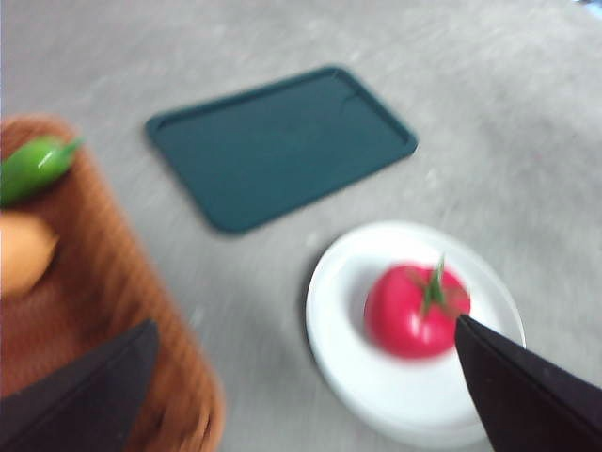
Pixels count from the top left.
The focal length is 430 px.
the tomato at <415, 303> measured width: 77 mm.
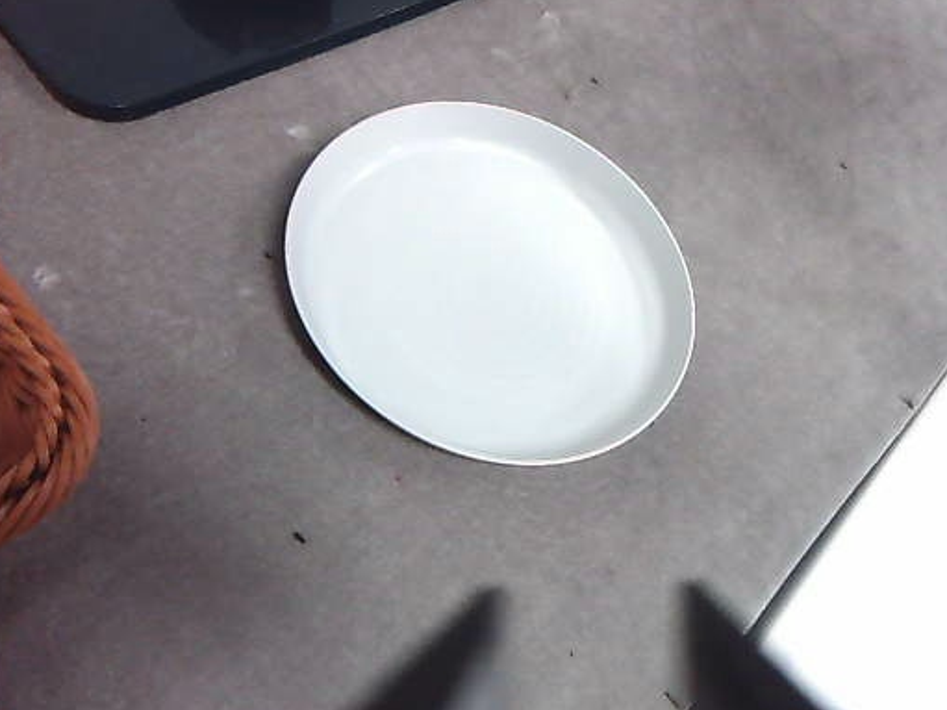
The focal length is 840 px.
the white plate at <488, 278> measured width: 186 mm.
